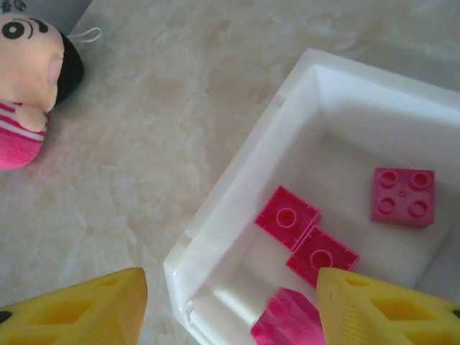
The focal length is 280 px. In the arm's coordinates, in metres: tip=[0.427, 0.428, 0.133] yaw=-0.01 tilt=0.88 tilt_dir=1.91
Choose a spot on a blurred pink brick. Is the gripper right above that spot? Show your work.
Blurred pink brick: at (286, 320)
Spot straight below the gripper: (296, 281)
Error right in the image ≈ 0.002 m
Error up in the image ≈ -0.018 m
Image right, in the arm's axes = (cos(yaw), sin(yaw)) = (cos(-0.01), sin(-0.01)) = (1.000, -0.010)
Image up, in the arm's axes = (-sin(yaw), cos(yaw)) = (0.010, 1.000)
Move = error right × image right + error up × image up = 0.002 × (1.000, -0.010) + (-0.018) × (0.010, 1.000) = (0.002, -0.018) m
Target = tip + move = (0.427, 0.428) + (0.002, -0.018) = (0.429, 0.410) m
Distance to move = √(0.002² + (-0.018)²) = 0.018 m
Lined up (within 0.02 m)? 0.018 < 0.02, so yes
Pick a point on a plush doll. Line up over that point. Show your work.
Plush doll: at (29, 79)
Spot straight below the gripper: (296, 281)
Error right in the image ≈ -0.245 m
Error up in the image ≈ 0.199 m
Image right, in the arm's axes = (cos(yaw), sin(yaw)) = (cos(-0.01), sin(-0.01)) = (1.000, -0.010)
Image up, in the arm's axes = (-sin(yaw), cos(yaw)) = (0.010, 1.000)
Move = error right × image right + error up × image up = -0.245 × (1.000, -0.010) + 0.199 × (0.010, 1.000) = (-0.243, 0.201) m
Target = tip + move = (0.427, 0.428) + (-0.243, 0.201) = (0.184, 0.629) m
Distance to move = √((-0.243)² + 0.201²) = 0.315 m
Lined up to begin with (within 0.02 m)? 0.315 ≥ 0.02, so no
